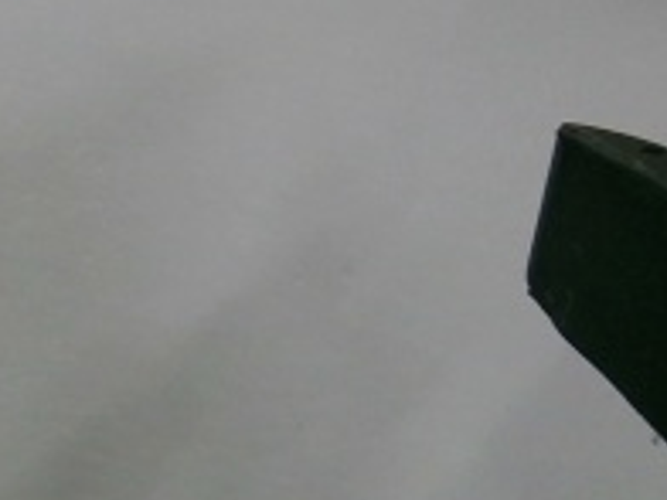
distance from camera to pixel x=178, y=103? 18.5 cm
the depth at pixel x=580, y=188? 9.5 cm
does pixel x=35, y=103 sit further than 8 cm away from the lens Yes
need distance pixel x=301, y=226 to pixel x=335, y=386 3.9 cm
